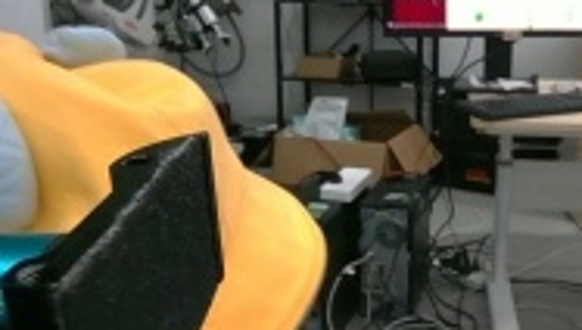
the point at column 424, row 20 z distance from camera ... 178 centimetres
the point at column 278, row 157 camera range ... 293 centimetres
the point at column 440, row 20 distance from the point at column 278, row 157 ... 129 centimetres
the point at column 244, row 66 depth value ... 369 centimetres
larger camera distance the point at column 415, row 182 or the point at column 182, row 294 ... the point at column 415, row 182
